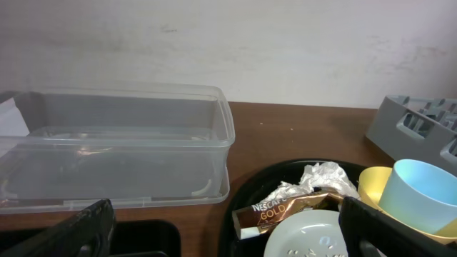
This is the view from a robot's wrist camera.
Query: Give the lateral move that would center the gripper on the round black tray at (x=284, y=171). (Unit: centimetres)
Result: Should be 9.3 cm to the right.
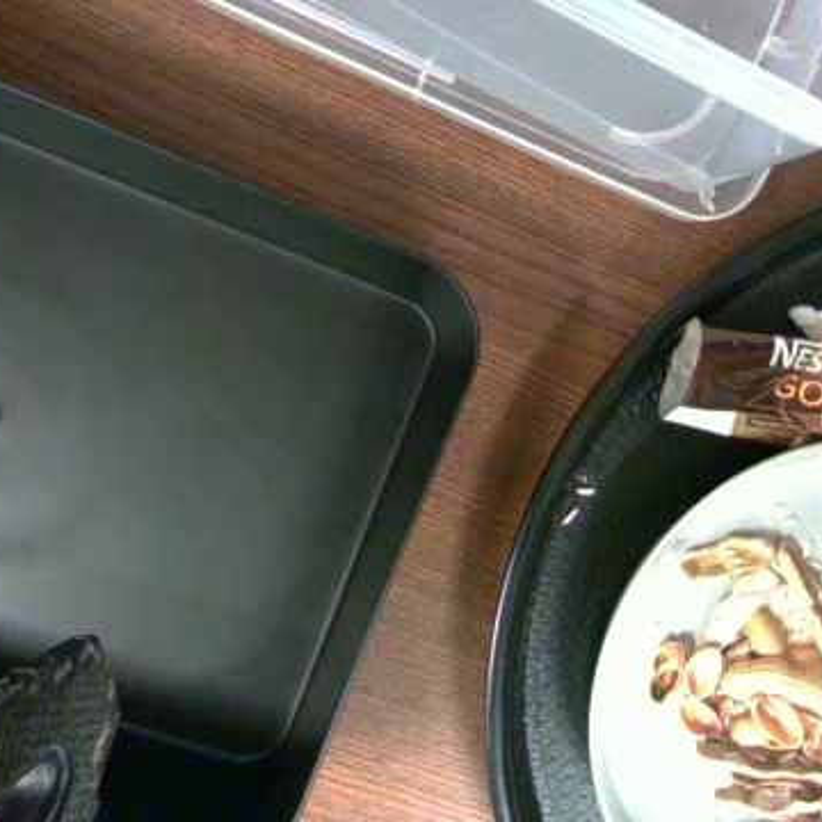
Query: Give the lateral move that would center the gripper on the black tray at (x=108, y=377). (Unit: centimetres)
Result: Should be 11.9 cm to the left.
